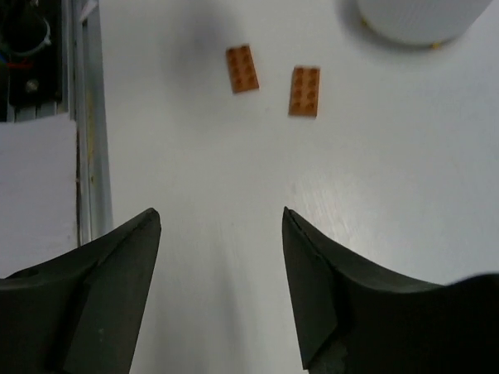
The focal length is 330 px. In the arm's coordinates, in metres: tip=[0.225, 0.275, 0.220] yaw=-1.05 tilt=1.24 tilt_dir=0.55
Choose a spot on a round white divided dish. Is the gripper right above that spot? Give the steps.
Round white divided dish: at (411, 11)
Where the gripper would land: (246, 263)
Error right in the image: about 0.180 m
Error up in the image: about 0.250 m
Image right, in the arm's axes = (cos(yaw), sin(yaw)) = (cos(-1.05), sin(-1.05)) = (0.498, -0.867)
Image up, in the arm's axes = (-sin(yaw), cos(yaw)) = (0.867, 0.498)
Move = error right * image right + error up * image up = 0.180 * (0.498, -0.867) + 0.250 * (0.867, 0.498) = (0.306, -0.032) m
Goal = tip + move = (0.225, 0.275) + (0.306, -0.032) = (0.531, 0.243) m
Distance to move = sqrt(0.306^2 + (-0.032)^2) = 0.308 m
Lined up (within 0.02 m)? 0.308 >= 0.02, so no
